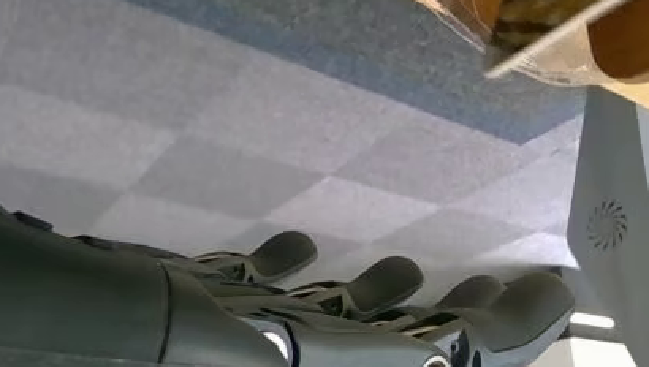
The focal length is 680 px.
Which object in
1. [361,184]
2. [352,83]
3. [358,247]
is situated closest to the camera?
[352,83]

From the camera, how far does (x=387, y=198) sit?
239.5 centimetres

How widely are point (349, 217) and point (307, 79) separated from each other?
3.083ft

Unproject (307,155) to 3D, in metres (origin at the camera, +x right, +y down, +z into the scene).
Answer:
(-0.045, -0.087, 2.086)

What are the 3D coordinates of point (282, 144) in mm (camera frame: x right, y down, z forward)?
(-118, -117, 2029)

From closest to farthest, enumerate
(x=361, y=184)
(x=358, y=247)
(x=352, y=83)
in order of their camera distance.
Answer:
1. (x=352, y=83)
2. (x=361, y=184)
3. (x=358, y=247)

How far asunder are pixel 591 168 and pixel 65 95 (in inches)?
50.72

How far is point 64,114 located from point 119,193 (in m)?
0.507

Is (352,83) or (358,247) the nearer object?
(352,83)

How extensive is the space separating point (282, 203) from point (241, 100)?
2.240 feet

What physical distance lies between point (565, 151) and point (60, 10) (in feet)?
4.808

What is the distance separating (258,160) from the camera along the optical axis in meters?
2.115

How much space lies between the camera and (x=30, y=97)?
1.790m

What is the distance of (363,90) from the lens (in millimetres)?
1757

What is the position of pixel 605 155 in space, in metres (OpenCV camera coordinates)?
(0.540, -0.052, 1.263)

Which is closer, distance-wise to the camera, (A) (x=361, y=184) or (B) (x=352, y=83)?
(B) (x=352, y=83)

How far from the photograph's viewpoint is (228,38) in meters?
1.560

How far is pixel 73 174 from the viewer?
2.187m

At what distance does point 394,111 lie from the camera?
6.059 ft

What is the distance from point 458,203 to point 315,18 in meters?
1.163

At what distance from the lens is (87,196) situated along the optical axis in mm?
2336

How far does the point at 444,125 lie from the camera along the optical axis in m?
1.921
